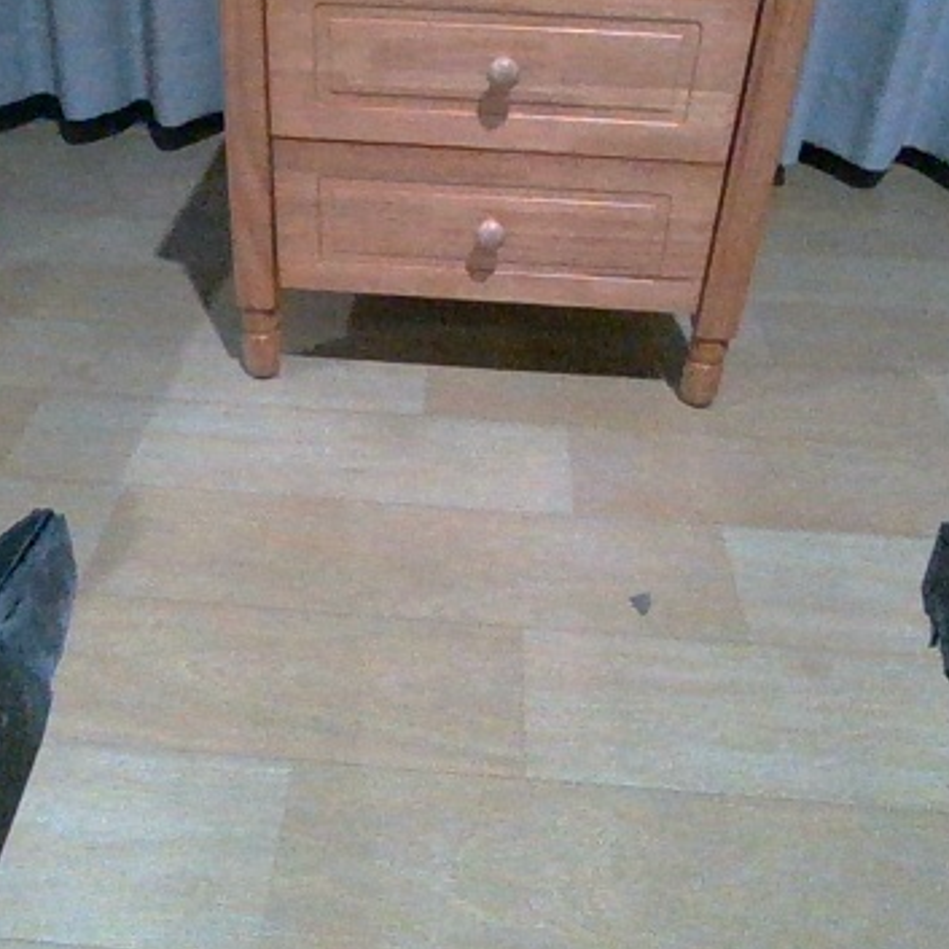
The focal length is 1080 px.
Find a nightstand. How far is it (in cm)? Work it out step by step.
Position in the image: (517, 14)
Endpoints: (227, 75), (791, 101)
Apparent size = sqrt((791 - 227)**2 + (101 - 75)**2) = 565 px
True size ~ 42.6 cm
Distance from the camera = focal length * true size / apparent size = 1080 * 42.6 / 565 = 81.4 cm
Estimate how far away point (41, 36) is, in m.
1.33
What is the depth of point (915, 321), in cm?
113.3
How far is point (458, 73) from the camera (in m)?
0.81
